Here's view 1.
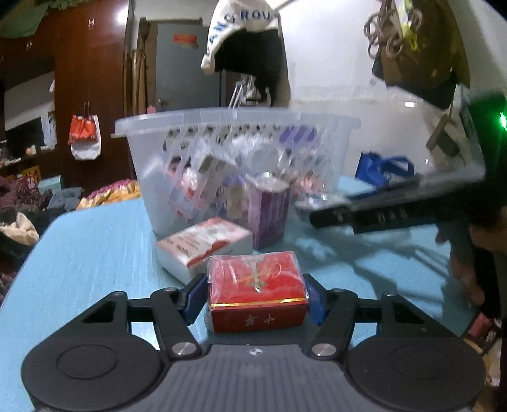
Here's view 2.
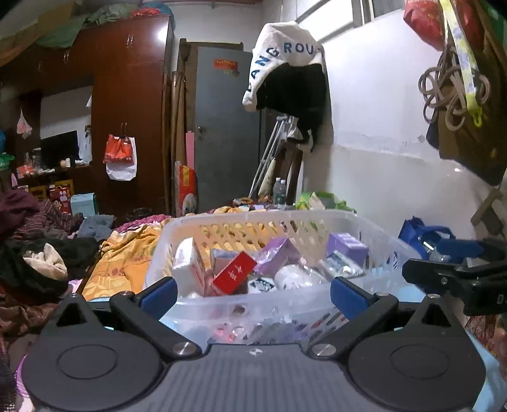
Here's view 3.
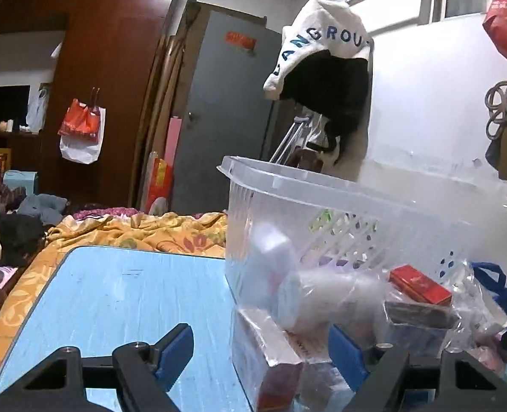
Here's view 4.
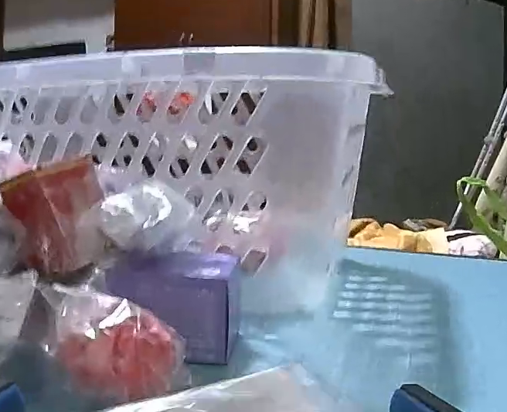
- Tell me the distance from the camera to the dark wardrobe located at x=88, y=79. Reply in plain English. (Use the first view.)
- About 152.8 centimetres.
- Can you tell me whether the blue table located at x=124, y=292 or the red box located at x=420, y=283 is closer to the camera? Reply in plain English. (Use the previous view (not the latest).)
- The red box.
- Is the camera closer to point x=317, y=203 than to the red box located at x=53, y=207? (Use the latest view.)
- No.
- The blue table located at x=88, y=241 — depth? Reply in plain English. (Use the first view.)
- Close to 23.2 centimetres.
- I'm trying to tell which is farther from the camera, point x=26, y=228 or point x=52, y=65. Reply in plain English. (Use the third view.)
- Looks like point x=52, y=65.
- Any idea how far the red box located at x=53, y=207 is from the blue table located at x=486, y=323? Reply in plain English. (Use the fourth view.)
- My estimate is 22.2 centimetres.
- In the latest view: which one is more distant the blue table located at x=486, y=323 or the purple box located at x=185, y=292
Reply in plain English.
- Probably the blue table.
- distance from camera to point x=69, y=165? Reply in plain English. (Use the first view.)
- 180.1 centimetres.
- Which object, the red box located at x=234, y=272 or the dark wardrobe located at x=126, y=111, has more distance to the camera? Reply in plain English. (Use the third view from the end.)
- The dark wardrobe is the farther one.
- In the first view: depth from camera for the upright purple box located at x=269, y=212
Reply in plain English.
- Estimated at 21.0 centimetres.
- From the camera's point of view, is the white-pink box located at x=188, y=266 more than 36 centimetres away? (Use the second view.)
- No.
